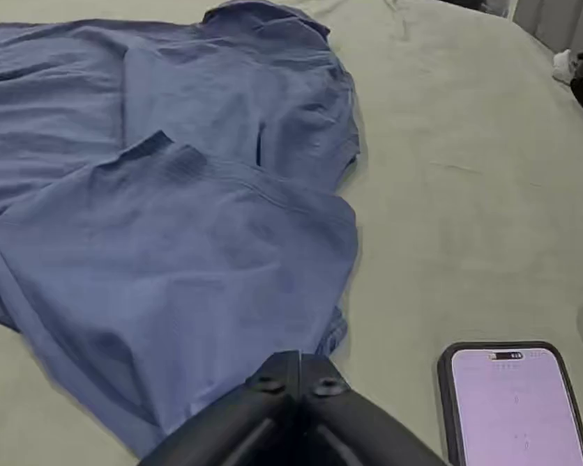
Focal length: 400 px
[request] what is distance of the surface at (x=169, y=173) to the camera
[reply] 257 millimetres.
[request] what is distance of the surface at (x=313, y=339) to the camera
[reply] 196 millimetres.
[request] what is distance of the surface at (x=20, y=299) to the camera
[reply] 181 millimetres.
